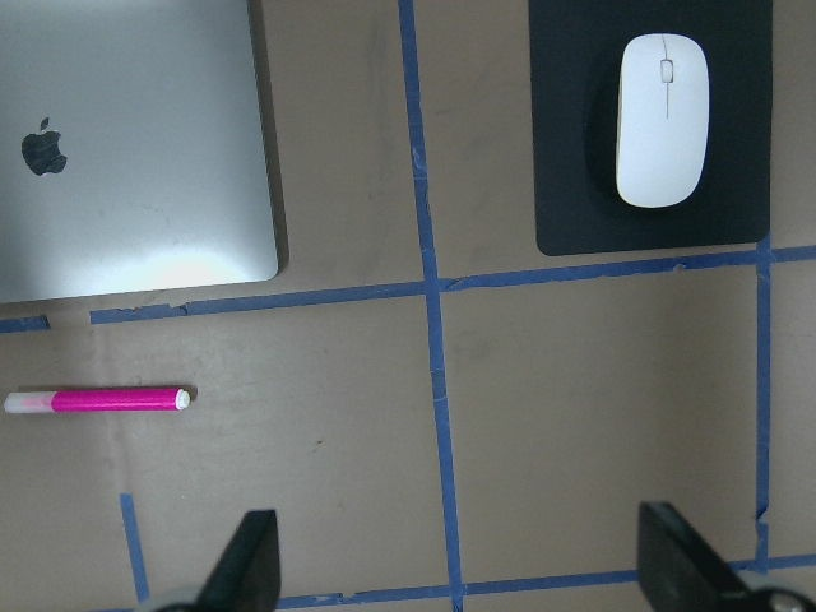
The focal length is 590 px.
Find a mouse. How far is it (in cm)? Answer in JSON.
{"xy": [662, 121], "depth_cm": 38.6}
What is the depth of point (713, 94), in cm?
40.6
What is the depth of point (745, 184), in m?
0.414
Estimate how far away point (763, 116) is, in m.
0.407
